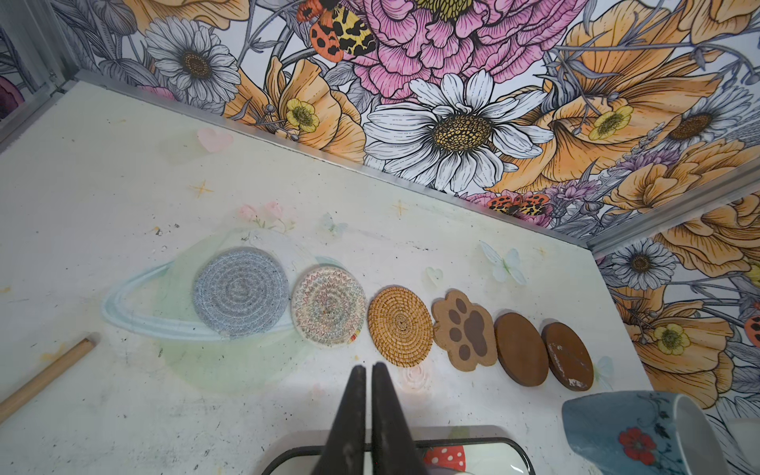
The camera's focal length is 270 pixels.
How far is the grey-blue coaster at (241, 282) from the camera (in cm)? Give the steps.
True size ~ 10.6 cm
Opposite edges: (232, 248), (248, 334)
Size in the image = sqrt((248 - 232)**2 + (334 - 248)**2) = 87 px
Distance from the camera = focal length * true size / size in the image = 270 * 10.6 / 87 = 32.9 cm
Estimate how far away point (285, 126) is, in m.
0.50
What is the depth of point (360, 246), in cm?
44.0
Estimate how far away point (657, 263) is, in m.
0.65
